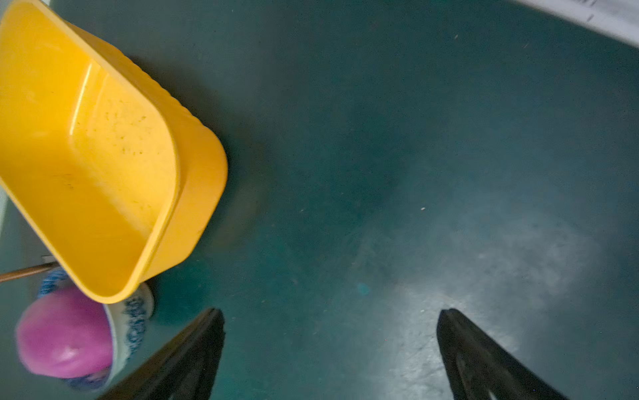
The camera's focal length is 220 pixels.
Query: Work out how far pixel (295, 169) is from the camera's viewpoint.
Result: The camera is 19.5 cm from pixel (295, 169).
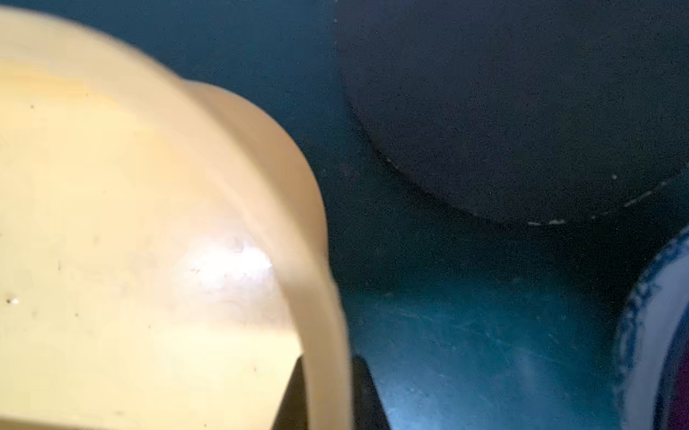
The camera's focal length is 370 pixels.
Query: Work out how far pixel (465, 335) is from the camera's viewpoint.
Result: The camera is 14.0 cm from pixel (465, 335).
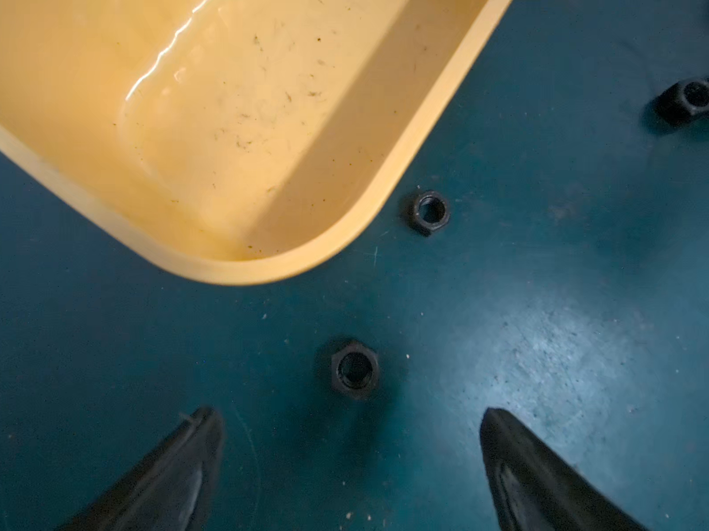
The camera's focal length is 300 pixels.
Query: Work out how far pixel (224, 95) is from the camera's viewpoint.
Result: The camera is 15.3 cm from pixel (224, 95).
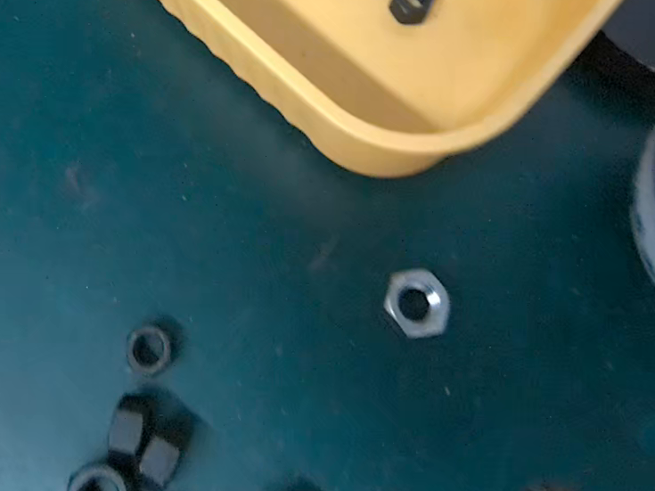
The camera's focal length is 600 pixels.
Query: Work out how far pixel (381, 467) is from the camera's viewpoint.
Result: The camera is 25.1 cm from pixel (381, 467).
